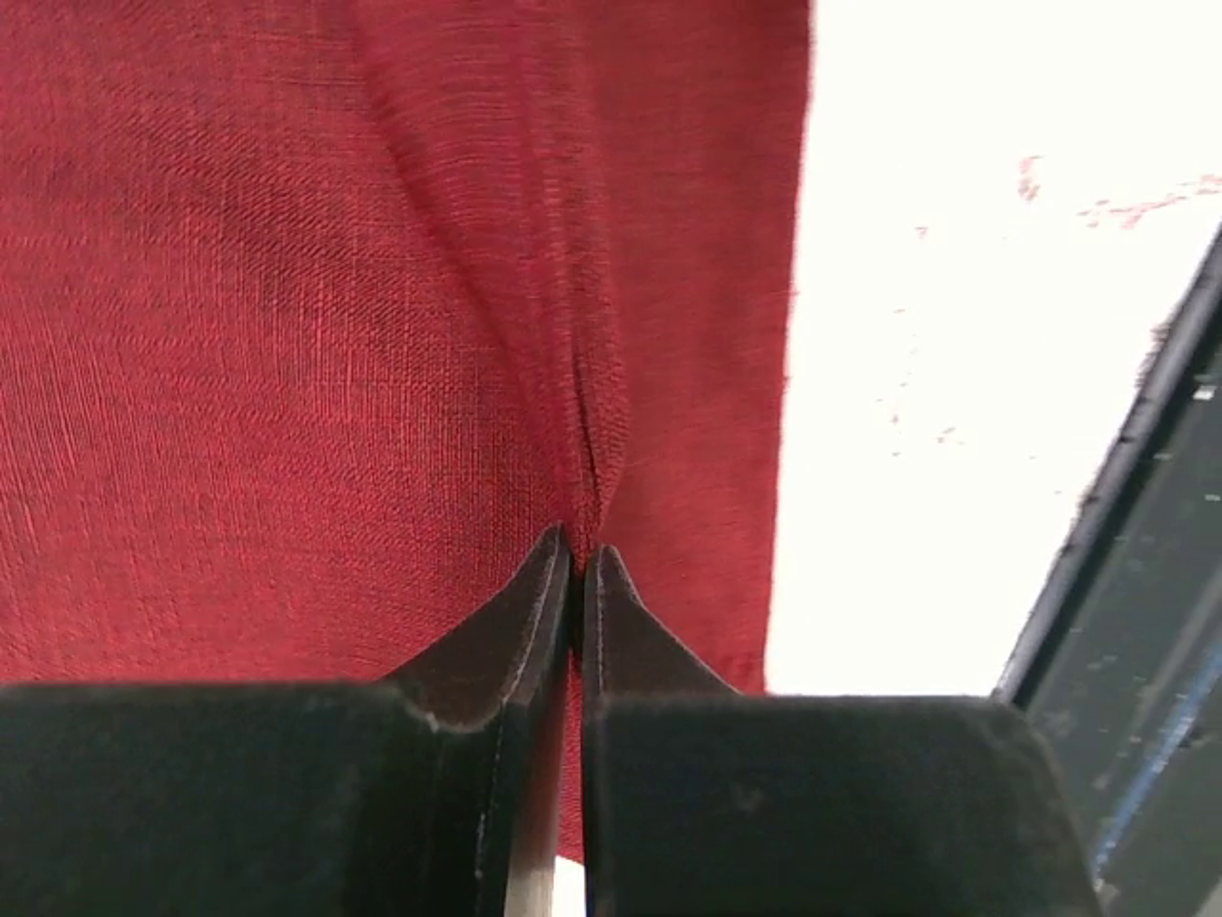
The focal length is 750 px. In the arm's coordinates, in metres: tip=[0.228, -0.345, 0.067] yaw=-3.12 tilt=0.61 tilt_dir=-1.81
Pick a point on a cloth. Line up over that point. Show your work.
Cloth: at (384, 287)
Where the gripper would land: (567, 511)
Gap right in the picture ≈ -0.039 m
Gap up in the picture ≈ 0.052 m
Picture right, in the arm's axes = (cos(yaw), sin(yaw)) = (cos(-3.12), sin(-3.12)) = (-1.000, -0.022)
Picture up, in the arm's axes = (-sin(yaw), cos(yaw)) = (0.022, -1.000)
Move = gap right × picture right + gap up × picture up = -0.039 × (-1.000, -0.022) + 0.052 × (0.022, -1.000) = (0.040, -0.051) m
New position = tip + move = (0.228, -0.345) + (0.040, -0.051) = (0.268, -0.396) m
Distance to move = √(0.040² + (-0.051)²) = 0.065 m
Lined up before moving (within 0.02 m)? 0.065 ≥ 0.02, so no
